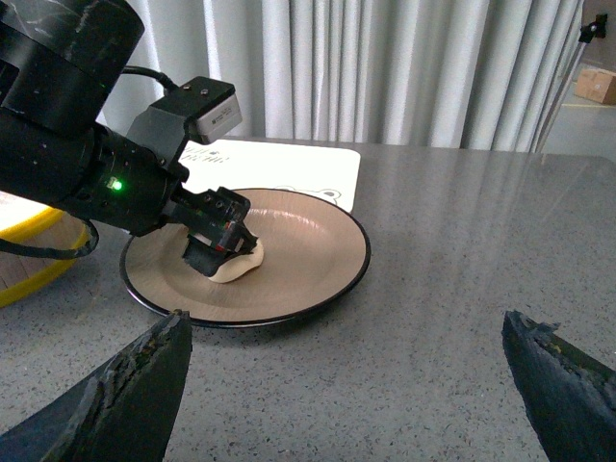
**Would you say the surface at x=493, y=438 is behind the surface at x=302, y=106, depth-wise, from the camera's view? (yes/no)**
No

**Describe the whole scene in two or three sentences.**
A black, jointed mechanical arm reaches in from the left over a round, dark-rimmed plate holding a pale, bun-like item. The plate sits on a grey speckled tabletop, with a flat white item behind it and part of a yellow-rimmed round object at the left edge. Dark ribbed gripper fingers show at the bottom corners, and a white vertically panelled surface stands in the background.

**camera to the surface at x=346, y=66 distance pls
(Unit: mm) Just the number.**
691

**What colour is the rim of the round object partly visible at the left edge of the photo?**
Yellow

